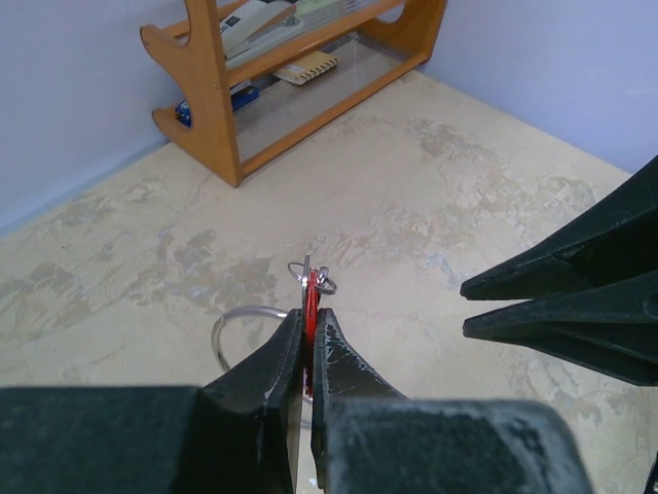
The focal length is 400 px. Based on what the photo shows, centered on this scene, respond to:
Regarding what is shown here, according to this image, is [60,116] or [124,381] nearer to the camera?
[124,381]

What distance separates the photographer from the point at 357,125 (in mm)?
646

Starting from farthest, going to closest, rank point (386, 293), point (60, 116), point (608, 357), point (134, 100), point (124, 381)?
point (134, 100) > point (60, 116) > point (386, 293) > point (124, 381) > point (608, 357)

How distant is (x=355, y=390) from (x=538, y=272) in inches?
5.11

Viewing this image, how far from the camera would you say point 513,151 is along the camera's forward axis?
2.052 feet

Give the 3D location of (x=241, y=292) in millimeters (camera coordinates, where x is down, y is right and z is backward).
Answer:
(49, -107, -461)

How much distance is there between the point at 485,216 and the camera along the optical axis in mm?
545

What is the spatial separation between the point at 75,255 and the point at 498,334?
1.617ft

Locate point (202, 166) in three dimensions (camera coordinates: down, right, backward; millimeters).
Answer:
(-122, -191, -578)

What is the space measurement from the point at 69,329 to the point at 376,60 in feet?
2.211

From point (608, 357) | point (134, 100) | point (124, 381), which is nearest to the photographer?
point (608, 357)

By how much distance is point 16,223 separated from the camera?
0.509 meters

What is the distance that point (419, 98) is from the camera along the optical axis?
27.45 inches

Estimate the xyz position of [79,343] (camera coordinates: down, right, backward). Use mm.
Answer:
(98, -269, -418)

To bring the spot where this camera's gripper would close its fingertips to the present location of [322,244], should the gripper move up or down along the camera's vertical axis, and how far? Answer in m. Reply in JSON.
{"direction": "up", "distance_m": 0.032}

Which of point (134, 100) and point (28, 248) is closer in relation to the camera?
point (28, 248)

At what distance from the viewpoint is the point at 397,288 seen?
1.552ft

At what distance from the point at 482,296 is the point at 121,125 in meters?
0.572

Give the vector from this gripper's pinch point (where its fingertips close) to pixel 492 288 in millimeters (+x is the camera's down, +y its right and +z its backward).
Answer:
(-7, 84, -42)

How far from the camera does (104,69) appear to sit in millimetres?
514

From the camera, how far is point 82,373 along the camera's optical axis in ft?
1.312

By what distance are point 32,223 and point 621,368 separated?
0.617 m

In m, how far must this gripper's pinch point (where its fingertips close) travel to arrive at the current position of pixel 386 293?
0.329

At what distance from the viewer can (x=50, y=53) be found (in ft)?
1.509

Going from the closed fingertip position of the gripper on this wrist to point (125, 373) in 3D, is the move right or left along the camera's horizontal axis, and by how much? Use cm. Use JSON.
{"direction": "left", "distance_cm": 20.3}

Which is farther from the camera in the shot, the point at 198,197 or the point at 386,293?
the point at 198,197

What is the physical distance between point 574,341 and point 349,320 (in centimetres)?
28.9
